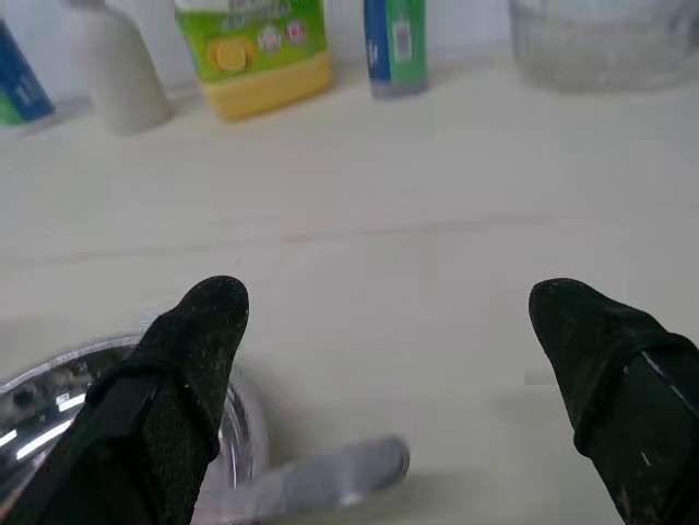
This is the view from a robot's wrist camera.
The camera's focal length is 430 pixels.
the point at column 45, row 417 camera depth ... 18.6 cm
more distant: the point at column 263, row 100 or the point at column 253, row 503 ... the point at column 263, row 100
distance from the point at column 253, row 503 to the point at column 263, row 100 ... 40.8 cm
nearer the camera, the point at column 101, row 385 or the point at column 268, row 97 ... the point at column 101, row 385
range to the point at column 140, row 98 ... 46.6 cm
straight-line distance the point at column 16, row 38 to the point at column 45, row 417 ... 63.3 cm
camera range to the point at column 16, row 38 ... 58.6 cm
